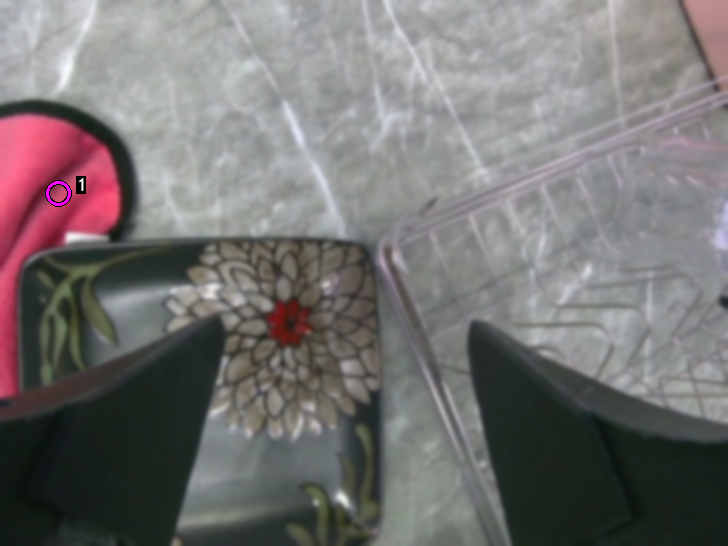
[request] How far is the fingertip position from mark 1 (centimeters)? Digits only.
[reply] 19.6
